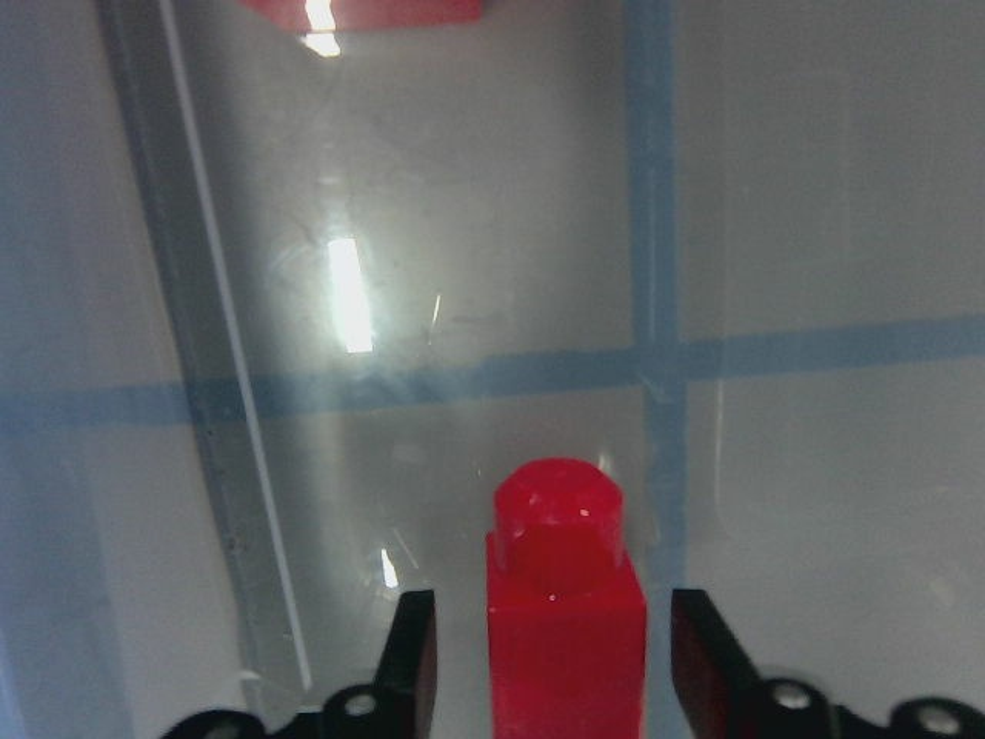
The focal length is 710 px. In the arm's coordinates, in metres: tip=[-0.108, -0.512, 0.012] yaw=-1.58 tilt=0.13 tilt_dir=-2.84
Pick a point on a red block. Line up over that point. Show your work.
Red block: pixel (565, 608)
Going straight down, the gripper lands at: (552, 628)
Gap right in the image: about 0.000 m
Gap up in the image: about 0.017 m
Image right, in the arm's axes = (cos(yaw), sin(yaw)) = (cos(-1.58), sin(-1.58)) = (-0.009, -1.000)
Image up, in the arm's axes = (-sin(yaw), cos(yaw)) = (1.000, -0.009)
Move = gap right * image right + gap up * image up = 0.000 * (-0.009, -1.000) + 0.017 * (1.000, -0.009) = (0.017, 0.000) m
Goal = tip + move = (-0.108, -0.512) + (0.017, 0.000) = (-0.091, -0.512) m
Length of the move = sqrt(0.017^2 + 0.000^2) = 0.017 m
Lined up to begin with (within 0.02 m)? 0.017 < 0.02, so yes
